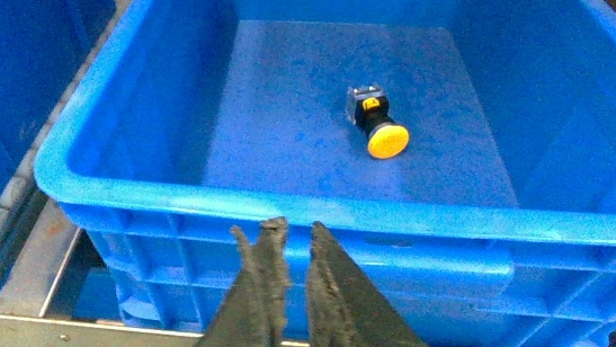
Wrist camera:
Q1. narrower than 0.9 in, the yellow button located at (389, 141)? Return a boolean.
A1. False

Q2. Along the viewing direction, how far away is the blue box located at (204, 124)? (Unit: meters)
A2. 0.486 m

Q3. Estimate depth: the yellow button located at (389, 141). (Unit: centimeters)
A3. 43.0 cm

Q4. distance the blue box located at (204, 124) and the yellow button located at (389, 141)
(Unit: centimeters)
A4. 19.3 cm

